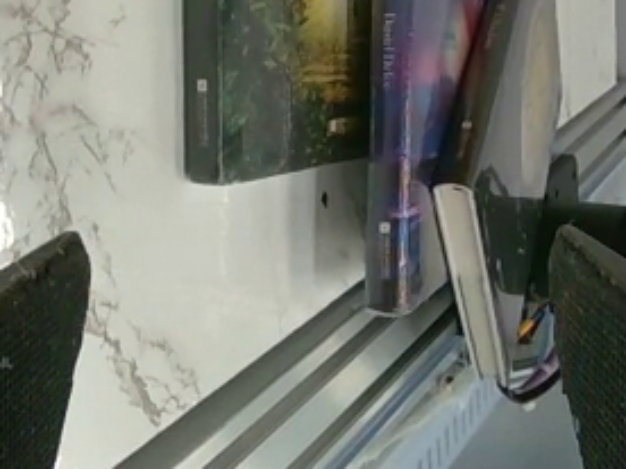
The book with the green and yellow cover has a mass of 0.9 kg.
Range to the point @ (411, 23) in centimetres? -> 32.1 centimetres
The point at (87, 433) — depth in centimetres? -> 27.0 centimetres
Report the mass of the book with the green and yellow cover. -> The book with the green and yellow cover has a mass of 0.9 kg.
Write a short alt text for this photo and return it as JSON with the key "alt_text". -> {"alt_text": "Wrist-camera view of several books on a white marbled surface beside metal rails, with dark gripper fingers at both sides"}
Which is farther from the spot the photo was taken from, the point at (26, 118) or the point at (132, 338)? -> The point at (132, 338)
Tell me the distance from the viewpoint to the point at (357, 198). Use centimetres. -> 39.0 centimetres
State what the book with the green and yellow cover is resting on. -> White marble-patterned surface
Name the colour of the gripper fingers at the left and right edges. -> Black
